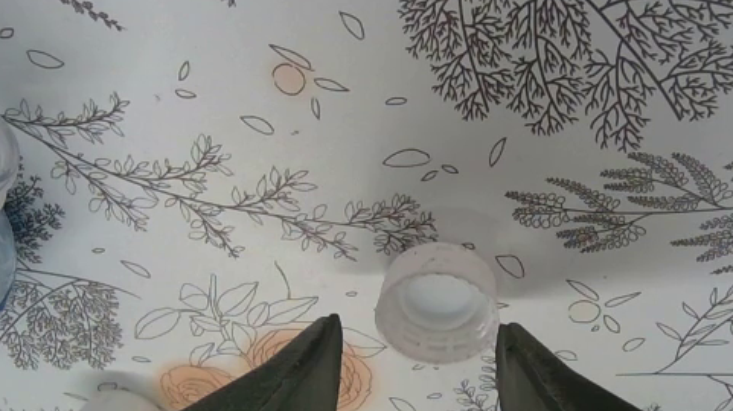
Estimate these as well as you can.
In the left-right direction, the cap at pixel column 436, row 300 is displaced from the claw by 0.2 in to the right.
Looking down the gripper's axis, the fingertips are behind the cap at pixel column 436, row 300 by 0.3 in.
